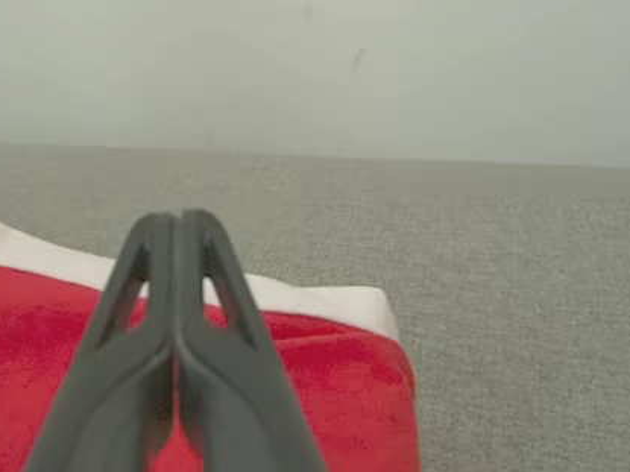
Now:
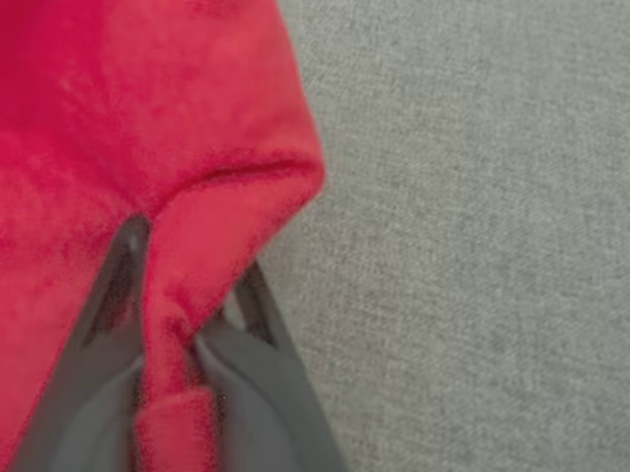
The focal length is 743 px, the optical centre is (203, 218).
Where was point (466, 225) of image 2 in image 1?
out of view
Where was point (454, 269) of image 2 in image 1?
out of view
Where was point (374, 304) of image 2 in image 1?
[593, 428]
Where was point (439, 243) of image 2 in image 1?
[629, 390]
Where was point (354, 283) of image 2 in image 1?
[576, 417]
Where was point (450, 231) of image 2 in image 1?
out of view
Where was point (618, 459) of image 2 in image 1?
out of view
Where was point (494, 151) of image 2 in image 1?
out of view
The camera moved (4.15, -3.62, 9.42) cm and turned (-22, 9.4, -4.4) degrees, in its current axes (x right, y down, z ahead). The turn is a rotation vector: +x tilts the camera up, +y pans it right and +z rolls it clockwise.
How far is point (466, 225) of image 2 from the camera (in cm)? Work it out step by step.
Match in image 1: out of view, so can't triangulate
Depth by eye ≈ 15.8 cm
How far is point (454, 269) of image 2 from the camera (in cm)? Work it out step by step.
Match in image 1: out of view, so can't triangulate
Depth by eye ≈ 15.1 cm
